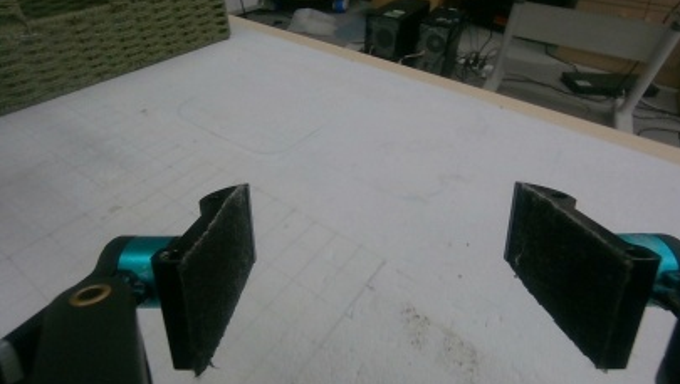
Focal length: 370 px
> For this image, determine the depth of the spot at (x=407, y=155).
around 33.2 centimeters
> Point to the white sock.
no white sock visible
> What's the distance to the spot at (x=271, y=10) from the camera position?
around 274.8 centimeters
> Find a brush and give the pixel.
can't see any brush
